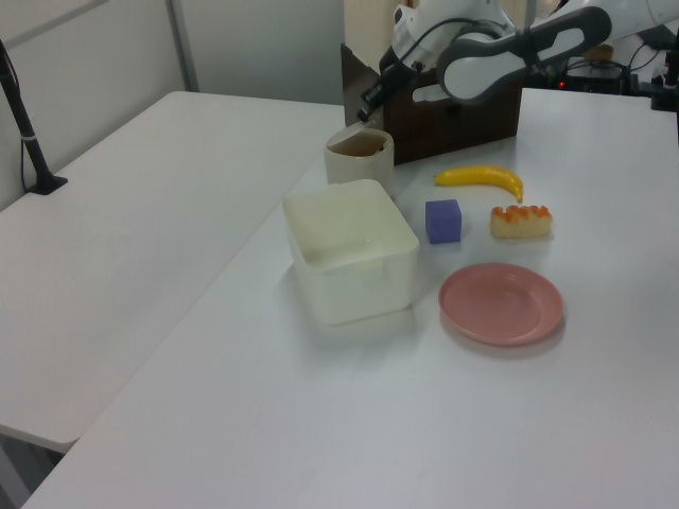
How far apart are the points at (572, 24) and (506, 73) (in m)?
0.112
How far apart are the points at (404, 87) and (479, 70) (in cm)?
21.4
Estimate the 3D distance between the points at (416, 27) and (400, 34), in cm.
4.1
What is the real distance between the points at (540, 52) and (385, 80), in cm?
30.8
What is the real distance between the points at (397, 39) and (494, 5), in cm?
17.4
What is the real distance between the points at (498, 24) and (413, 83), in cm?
19.0
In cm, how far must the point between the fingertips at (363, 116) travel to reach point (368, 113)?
2.2
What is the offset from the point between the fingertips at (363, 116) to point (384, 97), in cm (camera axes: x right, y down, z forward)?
3.7, -1.9, -7.8
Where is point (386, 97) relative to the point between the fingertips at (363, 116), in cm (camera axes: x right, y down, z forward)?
4.0, -1.8, -8.1
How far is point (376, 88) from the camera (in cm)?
117.8
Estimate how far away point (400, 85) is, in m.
1.160
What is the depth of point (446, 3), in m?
1.013
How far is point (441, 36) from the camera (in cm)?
105.8
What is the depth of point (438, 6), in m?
1.022
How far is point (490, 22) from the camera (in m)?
1.031
